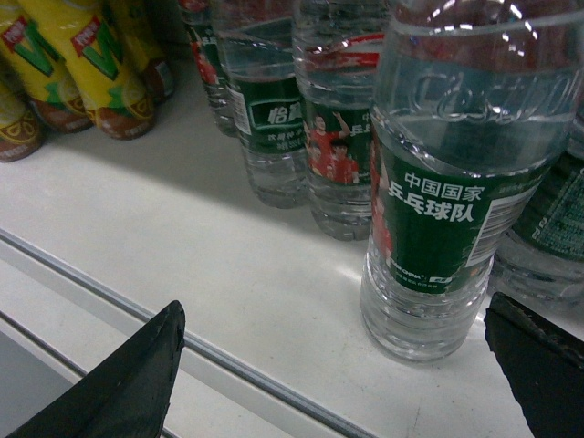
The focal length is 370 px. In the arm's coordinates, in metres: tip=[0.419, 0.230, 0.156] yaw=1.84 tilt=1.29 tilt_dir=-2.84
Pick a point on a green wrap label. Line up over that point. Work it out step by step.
Green wrap label: at (266, 109)
Where the gripper would land: (339, 435)
Gap right in the image ≈ -0.035 m
Gap up in the image ≈ 0.161 m
Image right, in the arm's axes = (cos(yaw), sin(yaw)) = (cos(1.84), sin(1.84)) = (-0.266, 0.964)
Image up, in the arm's axes = (-sin(yaw), cos(yaw)) = (-0.964, -0.266)
Move = gap right × image right + gap up × image up = -0.035 × (-0.266, 0.964) + 0.161 × (-0.964, -0.266) = (-0.146, -0.077) m
New position = tip + move = (0.419, 0.230) + (-0.146, -0.077) = (0.273, 0.153) m
Distance to move = √((-0.146)² + (-0.077)²) = 0.165 m
Lined up already (within 0.02 m)? 0.165 ≥ 0.02, so no
